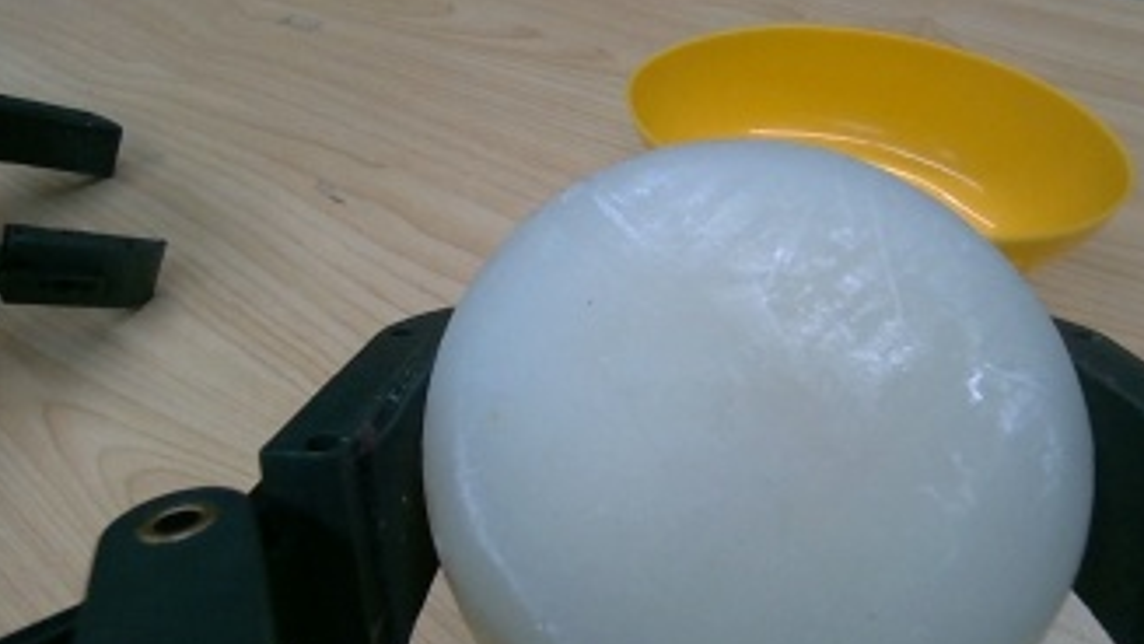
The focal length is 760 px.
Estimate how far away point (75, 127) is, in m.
0.275
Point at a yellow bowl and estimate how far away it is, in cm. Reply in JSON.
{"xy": [897, 99], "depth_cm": 22.2}
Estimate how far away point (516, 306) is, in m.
0.075
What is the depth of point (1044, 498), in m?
0.070
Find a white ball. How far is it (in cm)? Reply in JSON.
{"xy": [757, 432], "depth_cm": 6.8}
